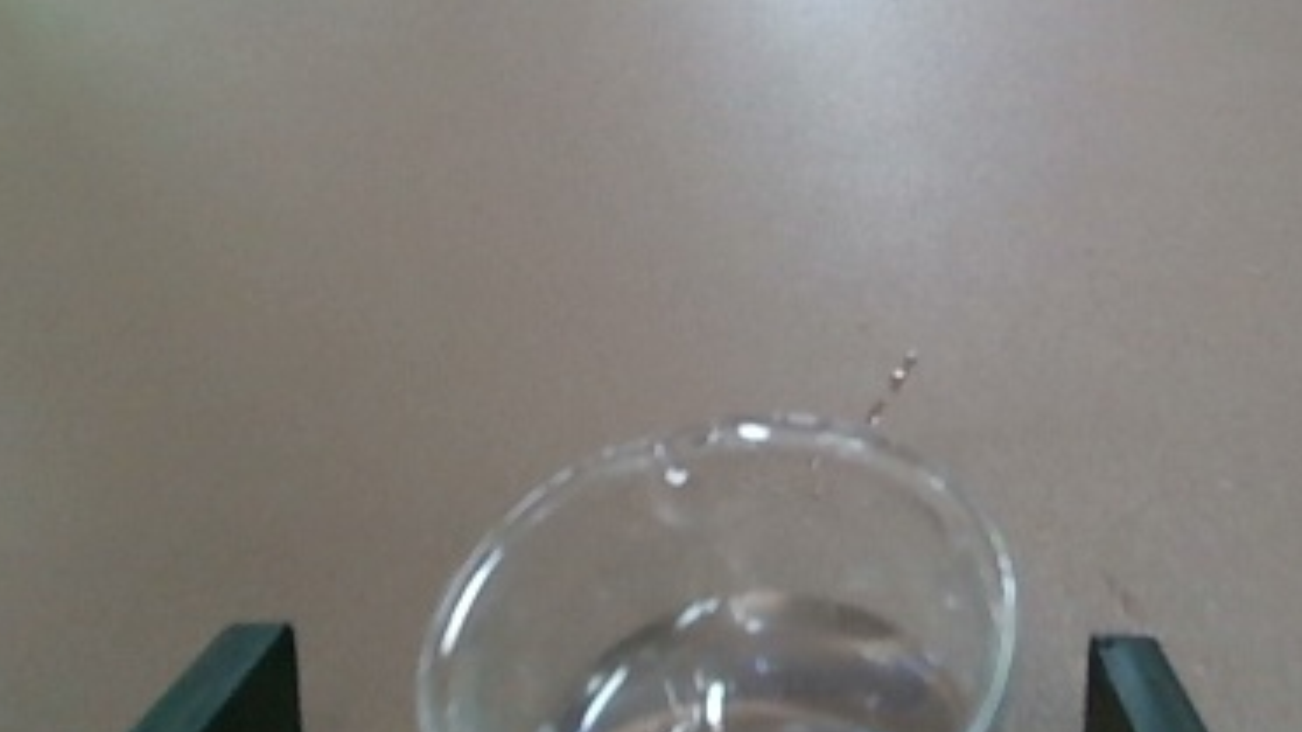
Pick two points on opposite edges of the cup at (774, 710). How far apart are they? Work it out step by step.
Real size ≈ 7.2 cm
Opposite edges: (421, 710), (999, 710)
Size in pixels = 999 - 421 = 578 px
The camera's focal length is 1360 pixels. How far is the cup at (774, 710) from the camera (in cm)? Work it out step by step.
Depth = focal length * real size / size in pixels = 1360 * 7.2 / 578 = 16.9 cm
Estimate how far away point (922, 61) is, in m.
0.320
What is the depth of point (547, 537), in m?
0.196
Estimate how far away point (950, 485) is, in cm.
19.8
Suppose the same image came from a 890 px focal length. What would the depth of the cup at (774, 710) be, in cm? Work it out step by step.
Depth = focal length * real size / size in pixels = 890 * 7.2 / 578 = 11.1 cm
